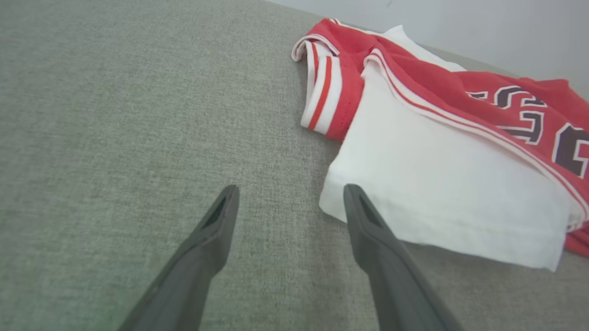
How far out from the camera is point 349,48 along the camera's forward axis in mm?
200

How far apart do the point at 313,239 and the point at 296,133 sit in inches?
2.51

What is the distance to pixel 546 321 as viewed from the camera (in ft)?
0.419

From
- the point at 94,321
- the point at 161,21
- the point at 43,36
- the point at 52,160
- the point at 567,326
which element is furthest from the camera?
the point at 161,21

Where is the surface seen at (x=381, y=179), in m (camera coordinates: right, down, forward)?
(0.041, 0.007, 0.125)

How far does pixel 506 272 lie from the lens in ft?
0.450

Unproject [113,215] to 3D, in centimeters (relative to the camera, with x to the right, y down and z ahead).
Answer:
(-7.3, 2.0, 10.0)

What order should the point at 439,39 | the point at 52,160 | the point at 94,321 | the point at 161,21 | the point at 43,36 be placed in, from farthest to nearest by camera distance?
the point at 439,39
the point at 161,21
the point at 43,36
the point at 52,160
the point at 94,321

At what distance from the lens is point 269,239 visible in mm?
112

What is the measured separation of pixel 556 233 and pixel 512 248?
0.025 m

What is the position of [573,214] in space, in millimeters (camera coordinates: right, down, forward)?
(144, 25, 130)

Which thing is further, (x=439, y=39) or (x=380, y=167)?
(x=439, y=39)

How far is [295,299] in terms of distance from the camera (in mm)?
101

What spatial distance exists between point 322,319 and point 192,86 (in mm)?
141

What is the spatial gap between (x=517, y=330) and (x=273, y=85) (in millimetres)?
191

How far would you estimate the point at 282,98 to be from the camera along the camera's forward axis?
0.169 meters

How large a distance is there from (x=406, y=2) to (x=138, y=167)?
0.520 metres

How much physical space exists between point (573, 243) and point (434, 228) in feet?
0.390

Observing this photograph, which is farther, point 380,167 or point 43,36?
point 43,36

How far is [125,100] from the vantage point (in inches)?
5.35

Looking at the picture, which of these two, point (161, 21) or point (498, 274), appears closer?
point (498, 274)

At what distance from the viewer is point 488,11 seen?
0.479 meters

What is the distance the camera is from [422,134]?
0.505 feet
